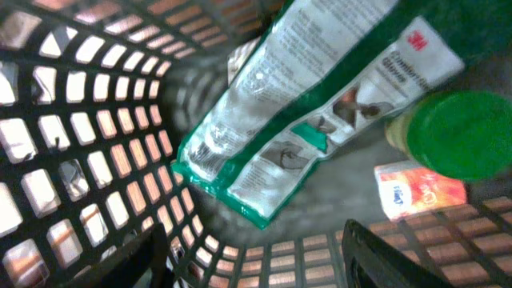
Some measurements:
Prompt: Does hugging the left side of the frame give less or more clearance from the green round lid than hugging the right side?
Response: more

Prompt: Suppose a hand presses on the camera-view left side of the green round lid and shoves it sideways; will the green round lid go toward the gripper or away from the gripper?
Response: away from the gripper

